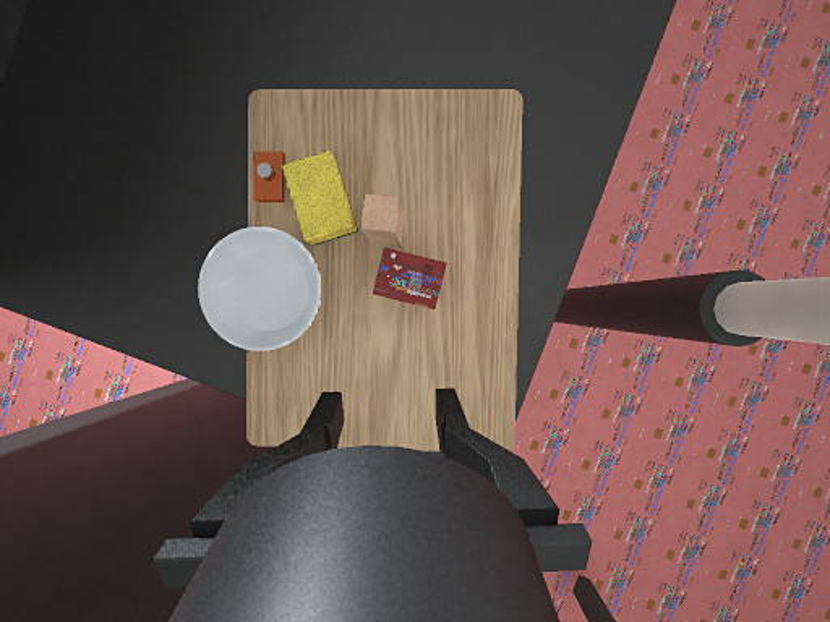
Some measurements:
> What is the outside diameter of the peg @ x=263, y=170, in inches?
0.7 inches.
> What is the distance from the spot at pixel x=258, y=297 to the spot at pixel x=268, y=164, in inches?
6.3 inches.
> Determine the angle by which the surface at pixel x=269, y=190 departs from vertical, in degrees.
89 degrees.
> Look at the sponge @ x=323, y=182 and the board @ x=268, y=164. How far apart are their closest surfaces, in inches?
0.4 inches.
